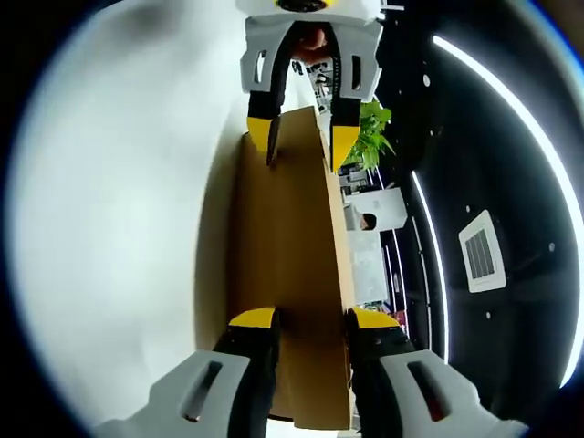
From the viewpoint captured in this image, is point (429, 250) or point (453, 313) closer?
point (453, 313)

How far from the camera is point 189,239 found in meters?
0.12

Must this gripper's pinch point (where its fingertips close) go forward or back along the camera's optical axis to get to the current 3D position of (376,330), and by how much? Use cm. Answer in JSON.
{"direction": "back", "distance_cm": 4.8}

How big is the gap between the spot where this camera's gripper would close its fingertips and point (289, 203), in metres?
0.07

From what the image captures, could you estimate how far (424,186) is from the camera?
3.60m

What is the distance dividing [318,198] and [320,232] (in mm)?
25

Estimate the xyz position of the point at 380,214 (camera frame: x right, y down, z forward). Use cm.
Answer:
(211.5, -22.4, 507.1)

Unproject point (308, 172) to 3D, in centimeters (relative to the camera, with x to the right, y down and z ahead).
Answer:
(0.3, -3.9, 14.5)

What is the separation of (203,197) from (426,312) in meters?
5.50

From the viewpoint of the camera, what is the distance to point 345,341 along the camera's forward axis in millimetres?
98

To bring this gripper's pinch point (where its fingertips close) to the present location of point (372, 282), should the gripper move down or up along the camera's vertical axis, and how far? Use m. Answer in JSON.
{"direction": "down", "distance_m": 0.298}

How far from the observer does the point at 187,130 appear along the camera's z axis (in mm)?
128

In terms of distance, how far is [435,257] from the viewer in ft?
11.67

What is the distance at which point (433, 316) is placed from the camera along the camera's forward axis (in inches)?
138.38

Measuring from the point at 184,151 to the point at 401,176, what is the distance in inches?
212.88

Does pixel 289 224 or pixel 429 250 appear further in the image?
pixel 429 250

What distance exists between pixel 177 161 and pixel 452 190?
3.77 metres

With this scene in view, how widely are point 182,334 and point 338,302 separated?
0.351ft

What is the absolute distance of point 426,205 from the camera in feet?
12.06

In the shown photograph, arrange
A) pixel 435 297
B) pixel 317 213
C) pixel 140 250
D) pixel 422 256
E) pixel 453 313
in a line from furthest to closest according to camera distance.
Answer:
pixel 422 256 > pixel 435 297 > pixel 453 313 > pixel 317 213 > pixel 140 250

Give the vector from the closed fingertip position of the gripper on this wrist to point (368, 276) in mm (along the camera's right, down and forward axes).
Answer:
(364, 265, 941)

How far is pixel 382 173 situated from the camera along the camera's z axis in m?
4.96

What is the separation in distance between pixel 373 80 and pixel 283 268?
0.16 metres

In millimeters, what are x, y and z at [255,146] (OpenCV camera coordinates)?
(-55, -84, 195)

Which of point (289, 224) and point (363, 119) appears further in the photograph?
point (363, 119)

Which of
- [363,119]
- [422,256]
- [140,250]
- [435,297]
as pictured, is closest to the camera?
[140,250]

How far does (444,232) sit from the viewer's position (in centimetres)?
308.5
